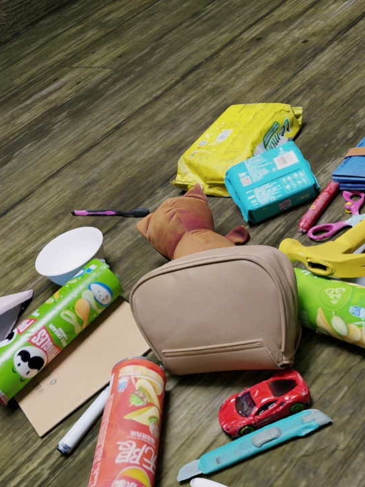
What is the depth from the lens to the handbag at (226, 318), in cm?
74.2
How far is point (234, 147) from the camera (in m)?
1.098
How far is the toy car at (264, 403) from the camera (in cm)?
69.0
